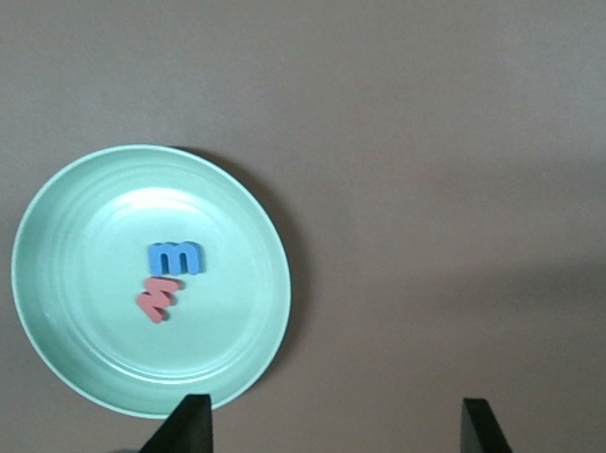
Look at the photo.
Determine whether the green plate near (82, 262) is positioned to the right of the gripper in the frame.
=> No.
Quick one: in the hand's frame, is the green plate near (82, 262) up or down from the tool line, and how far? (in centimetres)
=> Up: 2.3 centimetres.
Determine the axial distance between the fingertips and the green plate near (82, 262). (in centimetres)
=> Around 22.1 centimetres.
